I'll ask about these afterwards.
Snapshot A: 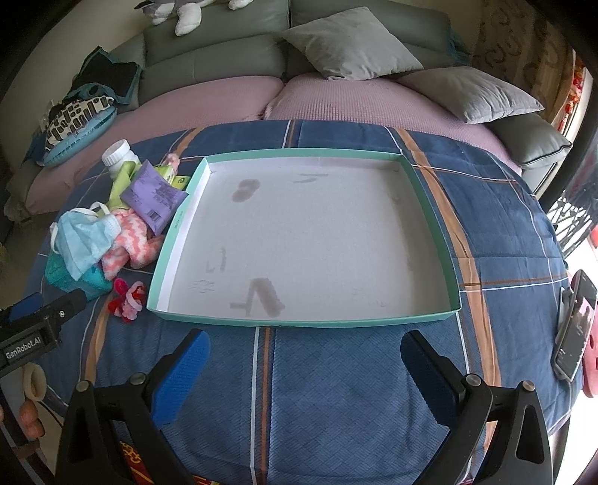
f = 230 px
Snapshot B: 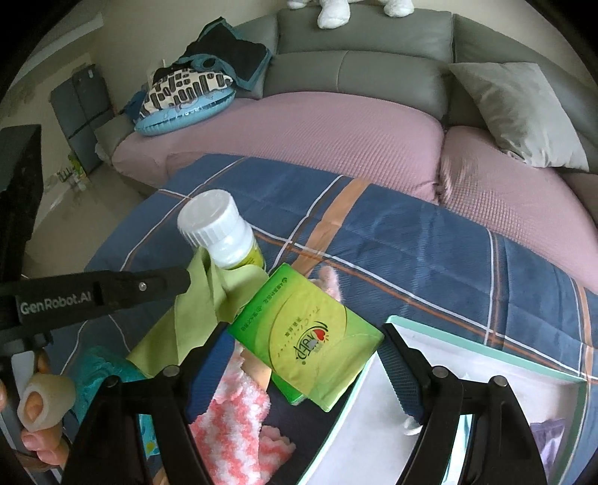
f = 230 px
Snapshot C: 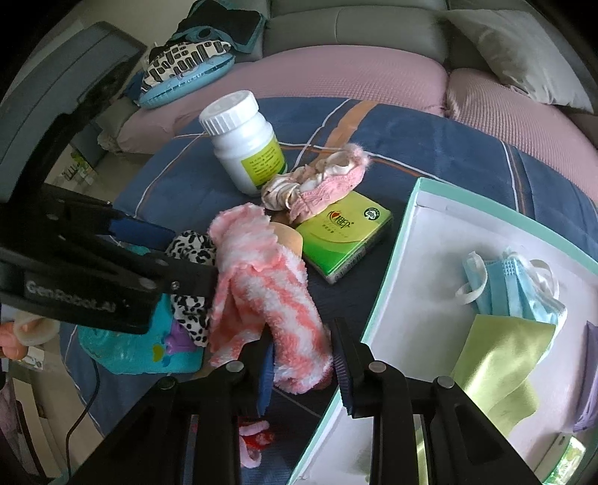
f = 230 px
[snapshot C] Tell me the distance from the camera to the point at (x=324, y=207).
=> 16.2 cm
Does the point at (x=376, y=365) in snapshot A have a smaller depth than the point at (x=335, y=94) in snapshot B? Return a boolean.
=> True
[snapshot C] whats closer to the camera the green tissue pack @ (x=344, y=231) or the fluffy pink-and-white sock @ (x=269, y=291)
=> The fluffy pink-and-white sock
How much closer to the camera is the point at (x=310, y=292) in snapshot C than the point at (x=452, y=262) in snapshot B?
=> 5.4 cm
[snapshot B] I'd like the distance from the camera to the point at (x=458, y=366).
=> 15.0 cm
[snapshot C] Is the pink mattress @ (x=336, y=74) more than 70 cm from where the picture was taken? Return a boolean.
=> False
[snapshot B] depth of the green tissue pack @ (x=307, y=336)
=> 10.0 cm
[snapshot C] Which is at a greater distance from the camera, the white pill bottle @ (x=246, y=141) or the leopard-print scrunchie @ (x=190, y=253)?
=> The white pill bottle
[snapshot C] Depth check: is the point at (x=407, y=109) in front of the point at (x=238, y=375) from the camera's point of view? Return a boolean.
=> False
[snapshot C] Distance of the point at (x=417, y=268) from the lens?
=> 14.8 cm
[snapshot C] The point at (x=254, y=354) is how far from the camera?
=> 8.5 cm
